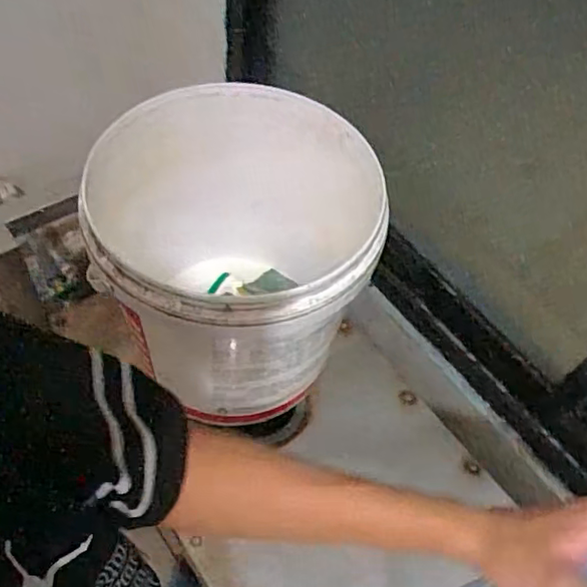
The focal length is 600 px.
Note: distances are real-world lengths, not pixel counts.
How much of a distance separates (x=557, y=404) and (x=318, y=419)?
0.308 metres

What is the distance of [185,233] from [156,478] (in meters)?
0.528

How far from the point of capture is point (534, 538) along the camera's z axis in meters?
0.367

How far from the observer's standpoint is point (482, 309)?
32.27 inches

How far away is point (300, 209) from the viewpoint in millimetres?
827

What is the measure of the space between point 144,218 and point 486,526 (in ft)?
2.140

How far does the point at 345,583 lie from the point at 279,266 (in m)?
0.437

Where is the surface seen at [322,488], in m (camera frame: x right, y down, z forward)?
(0.019, 0.133, 0.410)

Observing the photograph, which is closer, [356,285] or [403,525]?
[403,525]

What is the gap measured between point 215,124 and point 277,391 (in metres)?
0.331

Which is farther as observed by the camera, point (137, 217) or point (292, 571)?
point (137, 217)

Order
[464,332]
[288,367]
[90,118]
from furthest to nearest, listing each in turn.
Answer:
1. [90,118]
2. [464,332]
3. [288,367]

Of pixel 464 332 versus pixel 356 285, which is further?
pixel 464 332

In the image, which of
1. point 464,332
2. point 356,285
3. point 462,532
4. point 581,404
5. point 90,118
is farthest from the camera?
point 90,118

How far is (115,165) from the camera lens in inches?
32.10

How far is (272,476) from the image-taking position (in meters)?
0.415

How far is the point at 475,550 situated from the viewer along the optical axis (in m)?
0.380

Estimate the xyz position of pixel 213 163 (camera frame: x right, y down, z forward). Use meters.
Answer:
(-0.105, -0.170, 0.793)

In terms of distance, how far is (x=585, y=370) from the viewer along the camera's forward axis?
0.726 meters

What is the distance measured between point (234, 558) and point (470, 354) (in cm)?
42.5

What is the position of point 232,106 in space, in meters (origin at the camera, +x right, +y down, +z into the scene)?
(-0.071, -0.218, 0.709)

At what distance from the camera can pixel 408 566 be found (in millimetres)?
689

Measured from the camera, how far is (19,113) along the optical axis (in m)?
1.084
